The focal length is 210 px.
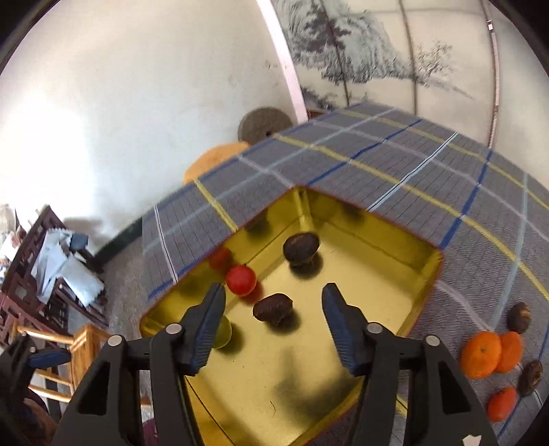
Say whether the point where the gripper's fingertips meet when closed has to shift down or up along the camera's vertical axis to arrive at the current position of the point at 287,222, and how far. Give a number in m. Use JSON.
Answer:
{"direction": "up", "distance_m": 0.049}

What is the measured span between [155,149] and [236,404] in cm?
160.5

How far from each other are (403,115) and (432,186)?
326 mm

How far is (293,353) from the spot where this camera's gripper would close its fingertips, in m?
0.077

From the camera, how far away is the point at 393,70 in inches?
27.55

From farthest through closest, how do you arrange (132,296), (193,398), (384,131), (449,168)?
(132,296), (384,131), (449,168), (193,398)

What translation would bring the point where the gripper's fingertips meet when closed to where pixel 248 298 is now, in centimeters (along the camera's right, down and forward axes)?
(-2.7, 3.2, 8.3)

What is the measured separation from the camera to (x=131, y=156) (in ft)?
3.984

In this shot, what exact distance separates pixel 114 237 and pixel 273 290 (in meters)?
1.854

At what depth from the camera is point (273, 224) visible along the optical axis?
0.785ft

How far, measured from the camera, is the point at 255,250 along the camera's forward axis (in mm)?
240

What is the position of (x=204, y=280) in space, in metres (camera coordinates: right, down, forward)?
(-0.072, 0.049, 0.208)

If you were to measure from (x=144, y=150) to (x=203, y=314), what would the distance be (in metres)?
1.600

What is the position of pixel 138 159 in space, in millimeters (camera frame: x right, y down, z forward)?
(-991, -545, 1253)

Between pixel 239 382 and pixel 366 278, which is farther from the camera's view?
pixel 366 278

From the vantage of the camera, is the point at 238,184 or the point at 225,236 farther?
the point at 238,184

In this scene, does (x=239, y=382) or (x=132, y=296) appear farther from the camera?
(x=132, y=296)

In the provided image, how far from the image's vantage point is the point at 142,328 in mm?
163

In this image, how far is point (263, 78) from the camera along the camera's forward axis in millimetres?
1323

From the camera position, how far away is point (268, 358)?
6.47 inches

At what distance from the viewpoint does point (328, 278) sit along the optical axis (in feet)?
0.661

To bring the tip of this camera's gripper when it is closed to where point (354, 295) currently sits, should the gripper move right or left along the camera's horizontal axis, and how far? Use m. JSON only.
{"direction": "right", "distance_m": 0.075}

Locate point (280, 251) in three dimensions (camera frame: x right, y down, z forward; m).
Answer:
(0.009, 0.022, 0.242)

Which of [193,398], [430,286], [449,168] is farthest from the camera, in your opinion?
[449,168]

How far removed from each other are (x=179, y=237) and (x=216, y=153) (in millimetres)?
767

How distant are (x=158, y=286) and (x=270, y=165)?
28.5cm

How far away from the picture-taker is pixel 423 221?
207mm
